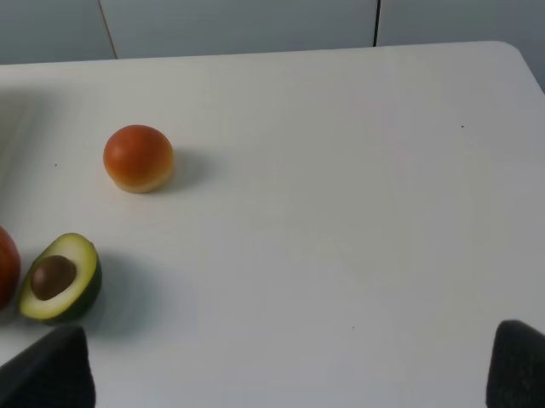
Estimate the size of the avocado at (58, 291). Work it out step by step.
Real span ≈ 6.9 cm
Opposite edges: (44, 321), (85, 239)
Span in pixels = √((85 - 44)² + (321 - 239)²) = 92 px
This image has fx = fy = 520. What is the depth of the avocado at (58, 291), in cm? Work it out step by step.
Distance from the camera = focal length × real span / span in pixels = 520 × 6.9 / 92 = 39.0 cm
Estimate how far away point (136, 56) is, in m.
0.75
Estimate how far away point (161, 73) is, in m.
0.61
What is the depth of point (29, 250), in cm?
45.7
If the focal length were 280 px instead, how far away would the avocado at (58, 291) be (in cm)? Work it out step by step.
Distance from the camera = focal length × real span / span in pixels = 280 × 6.9 / 92 = 21.0 cm
